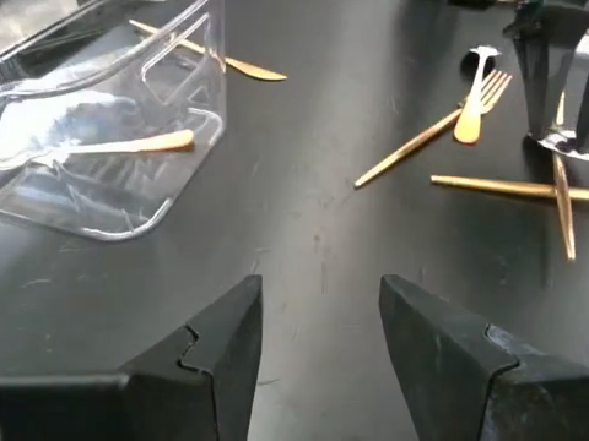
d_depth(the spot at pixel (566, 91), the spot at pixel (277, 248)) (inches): 4.6
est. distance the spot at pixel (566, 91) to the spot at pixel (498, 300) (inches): 9.7
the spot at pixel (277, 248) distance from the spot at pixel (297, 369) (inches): 2.9
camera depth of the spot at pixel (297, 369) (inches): 7.1
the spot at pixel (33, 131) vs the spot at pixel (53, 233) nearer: spot at pixel (53, 233)
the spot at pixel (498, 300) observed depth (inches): 8.2
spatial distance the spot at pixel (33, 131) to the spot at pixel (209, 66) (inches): 6.2
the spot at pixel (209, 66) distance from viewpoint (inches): 10.0
